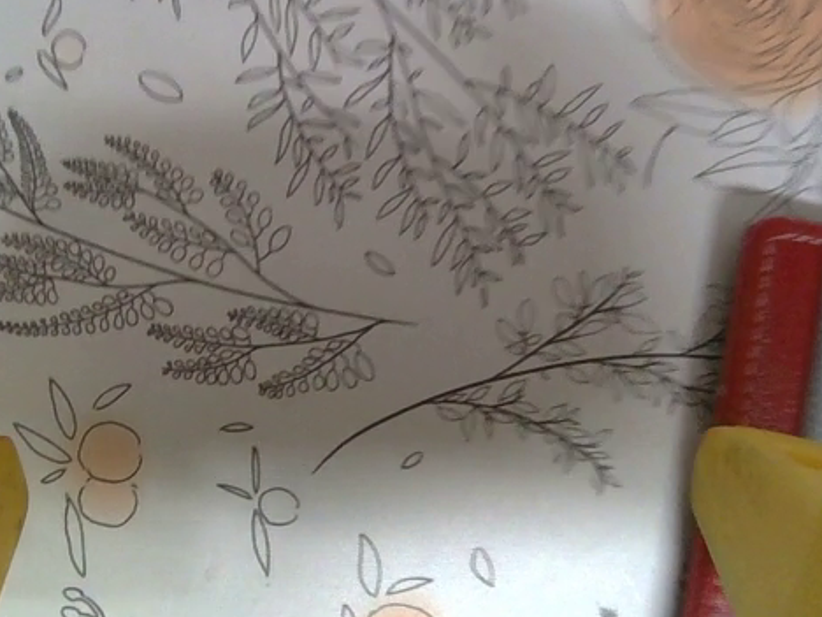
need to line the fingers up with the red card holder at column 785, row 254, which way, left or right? right
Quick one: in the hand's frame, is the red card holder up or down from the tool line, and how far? 16 mm up
